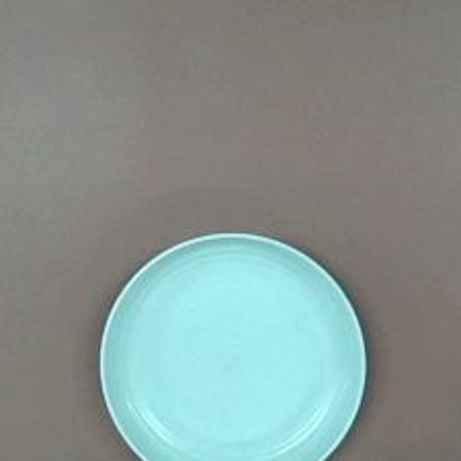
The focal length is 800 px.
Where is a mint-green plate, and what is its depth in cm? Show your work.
Pixel: (234, 341)
Edges: (101, 364), (365, 364)
Apparent size = 365 − 101 = 264 px
Physical size ≈ 19.8 cm
Depth = focal length × physical size / apparent size = 800 × 19.8 / 264 = 60.0 cm
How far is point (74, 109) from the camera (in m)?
0.607
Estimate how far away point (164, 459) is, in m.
0.607
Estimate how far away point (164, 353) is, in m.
0.612
